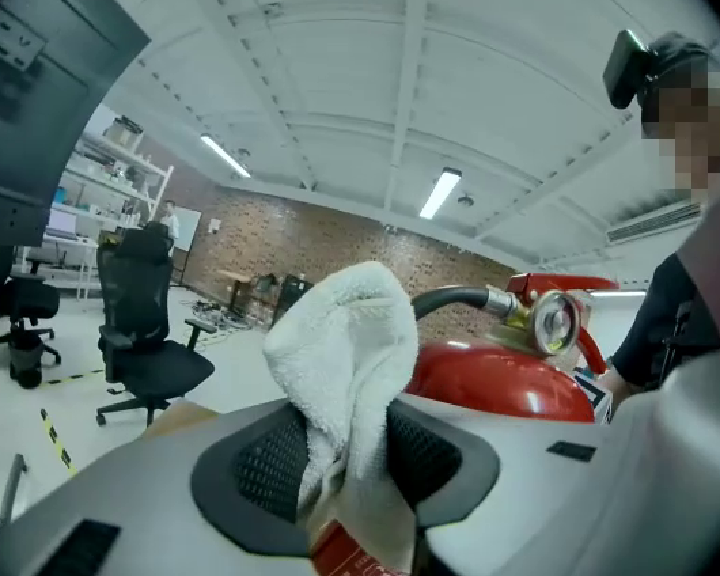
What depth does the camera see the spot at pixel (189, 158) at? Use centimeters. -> 246.2 cm
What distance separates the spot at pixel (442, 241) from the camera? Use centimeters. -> 354.5 cm
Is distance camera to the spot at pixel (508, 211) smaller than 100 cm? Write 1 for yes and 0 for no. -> 0
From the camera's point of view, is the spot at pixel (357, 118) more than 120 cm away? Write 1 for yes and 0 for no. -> 1
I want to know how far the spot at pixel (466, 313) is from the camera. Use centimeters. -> 351.1 cm
